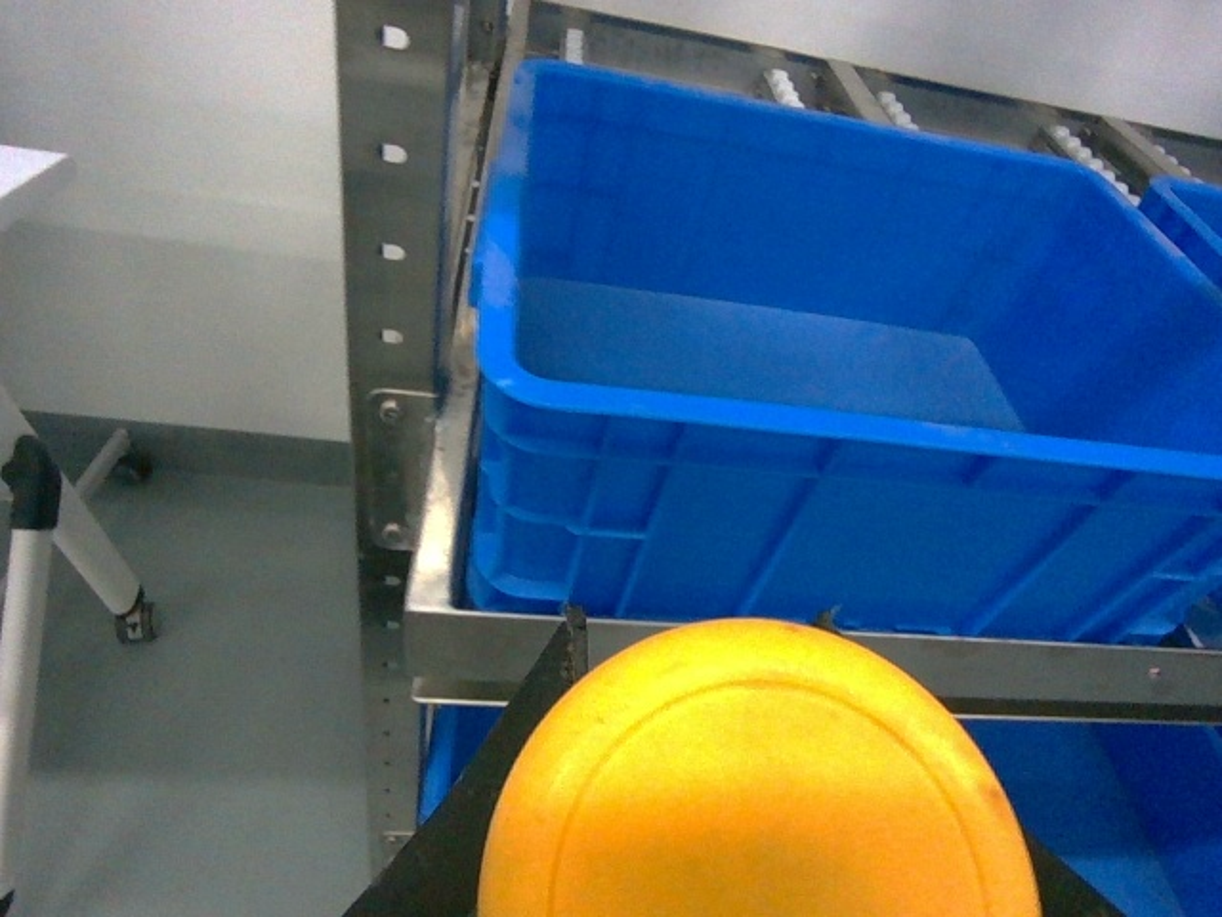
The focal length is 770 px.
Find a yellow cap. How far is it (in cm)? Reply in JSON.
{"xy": [736, 768], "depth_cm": 6.3}
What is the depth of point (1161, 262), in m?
0.492
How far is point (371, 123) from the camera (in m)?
0.353
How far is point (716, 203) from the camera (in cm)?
54.5
